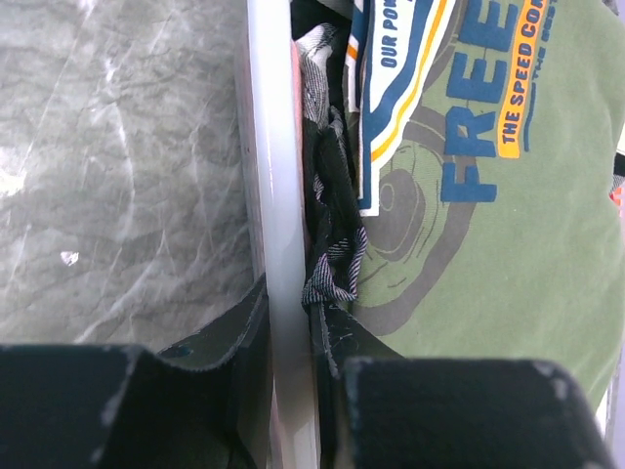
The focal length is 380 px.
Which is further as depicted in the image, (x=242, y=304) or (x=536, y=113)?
(x=536, y=113)

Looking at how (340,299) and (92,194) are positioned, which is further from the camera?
(92,194)

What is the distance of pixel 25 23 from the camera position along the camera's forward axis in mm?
157

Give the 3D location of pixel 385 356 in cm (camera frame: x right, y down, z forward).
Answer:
(1.6, 2.5, 8.1)

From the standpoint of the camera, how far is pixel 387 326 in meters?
0.131

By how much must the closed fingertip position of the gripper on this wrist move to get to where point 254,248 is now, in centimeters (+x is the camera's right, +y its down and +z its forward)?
(-2.5, -1.1, 6.1)

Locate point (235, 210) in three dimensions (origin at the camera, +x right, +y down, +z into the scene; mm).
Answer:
(-42, -15, 216)

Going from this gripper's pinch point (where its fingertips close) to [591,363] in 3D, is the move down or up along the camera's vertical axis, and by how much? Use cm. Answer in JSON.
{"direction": "down", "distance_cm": 5.0}

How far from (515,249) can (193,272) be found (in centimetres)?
15.6

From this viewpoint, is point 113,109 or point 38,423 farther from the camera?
point 113,109

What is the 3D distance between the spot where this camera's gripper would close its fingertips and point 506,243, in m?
0.087

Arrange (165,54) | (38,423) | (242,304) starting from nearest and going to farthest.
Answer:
(38,423), (242,304), (165,54)

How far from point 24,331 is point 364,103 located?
0.170 meters

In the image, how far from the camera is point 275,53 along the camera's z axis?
10.4 cm

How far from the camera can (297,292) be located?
0.111 m

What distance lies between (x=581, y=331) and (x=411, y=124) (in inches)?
5.82

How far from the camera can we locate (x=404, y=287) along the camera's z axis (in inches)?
5.24

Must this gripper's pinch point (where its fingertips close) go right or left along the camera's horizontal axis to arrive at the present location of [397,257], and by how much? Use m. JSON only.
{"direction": "right", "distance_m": 0.035}

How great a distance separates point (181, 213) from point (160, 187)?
1.7 centimetres

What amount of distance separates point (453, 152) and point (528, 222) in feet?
0.173

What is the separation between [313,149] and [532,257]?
11.2cm

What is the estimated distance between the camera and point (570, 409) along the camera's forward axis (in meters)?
0.031

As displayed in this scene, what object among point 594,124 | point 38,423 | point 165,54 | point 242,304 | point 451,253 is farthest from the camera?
point 165,54

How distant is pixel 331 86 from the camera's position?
12.0cm

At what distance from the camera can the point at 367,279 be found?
0.405ft

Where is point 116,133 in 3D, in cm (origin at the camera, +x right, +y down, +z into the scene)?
(-9.2, -4.9, 17.9)

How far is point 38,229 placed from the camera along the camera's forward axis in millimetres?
164
